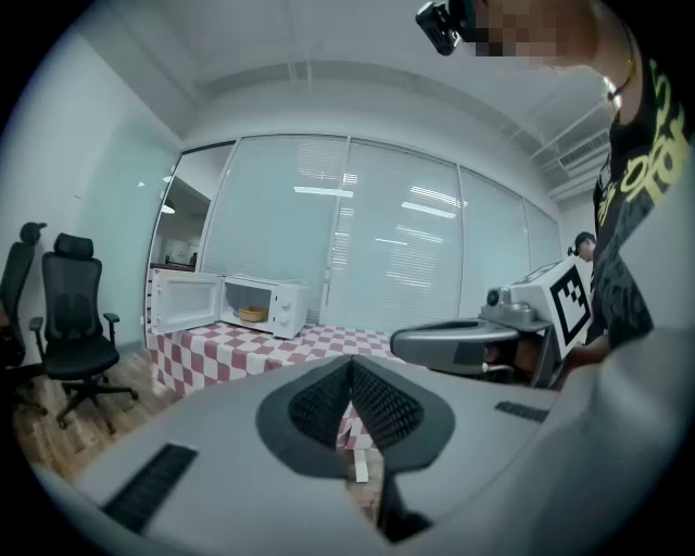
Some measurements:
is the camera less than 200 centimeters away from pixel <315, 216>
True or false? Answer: True
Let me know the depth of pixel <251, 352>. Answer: About 52.2 centimeters
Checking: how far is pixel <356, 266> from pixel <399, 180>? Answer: About 83.1 centimeters
